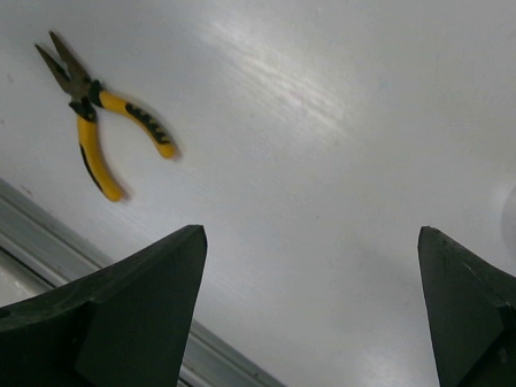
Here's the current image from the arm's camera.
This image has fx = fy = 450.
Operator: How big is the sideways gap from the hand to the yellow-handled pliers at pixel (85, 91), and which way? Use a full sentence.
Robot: Measured left/right from the fingertips, the yellow-handled pliers at pixel (85, 91) sits 20.7 centimetres to the left.
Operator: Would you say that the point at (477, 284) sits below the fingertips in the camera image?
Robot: Yes.
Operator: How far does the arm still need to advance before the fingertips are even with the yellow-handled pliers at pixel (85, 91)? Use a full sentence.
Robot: Depth-wise, along the approach, the yellow-handled pliers at pixel (85, 91) lies in front of the fingers by 22.8 centimetres.
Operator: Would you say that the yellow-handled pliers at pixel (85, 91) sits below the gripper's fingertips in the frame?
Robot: No.
